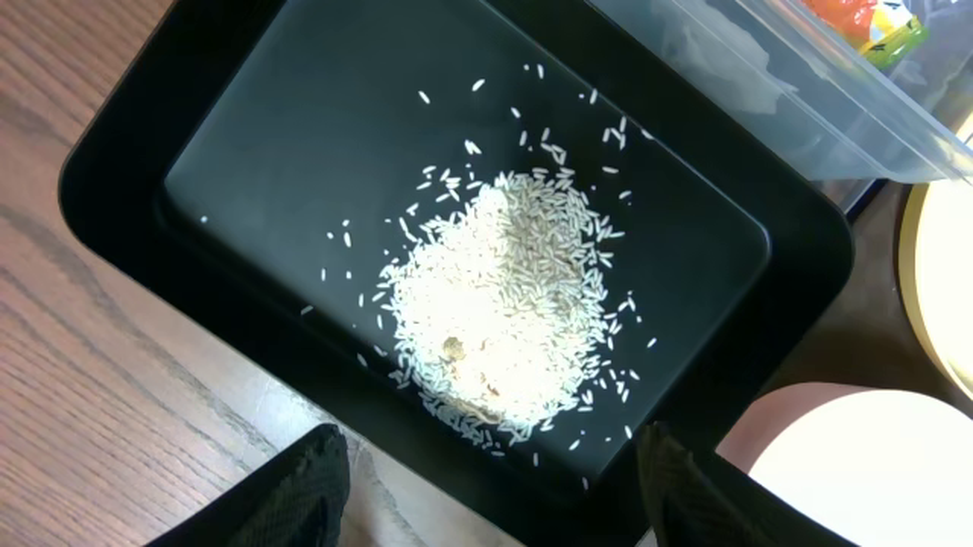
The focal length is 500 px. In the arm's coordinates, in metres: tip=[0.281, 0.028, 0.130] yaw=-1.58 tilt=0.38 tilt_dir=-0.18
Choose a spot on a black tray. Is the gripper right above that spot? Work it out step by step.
Black tray: pixel (285, 158)
Going straight down, the gripper lands at: (469, 322)
Gap right in the picture ≈ -0.084 m
Gap up in the picture ≈ 0.073 m
Picture right, in the arm's axes = (cos(yaw), sin(yaw)) = (cos(-1.58), sin(-1.58)) = (-0.009, -1.000)
Picture up, in the arm's axes = (-sin(yaw), cos(yaw)) = (1.000, -0.009)
Move = gap right × picture right + gap up × picture up = -0.084 × (-0.009, -1.000) + 0.073 × (1.000, -0.009) = (0.074, 0.083) m
New position = tip + move = (0.281, 0.028) + (0.074, 0.083) = (0.355, 0.111) m
Length of the move = √(0.074² + 0.083²) = 0.111 m
Lined up (within 0.02 m)? 0.111 ≥ 0.02, so no
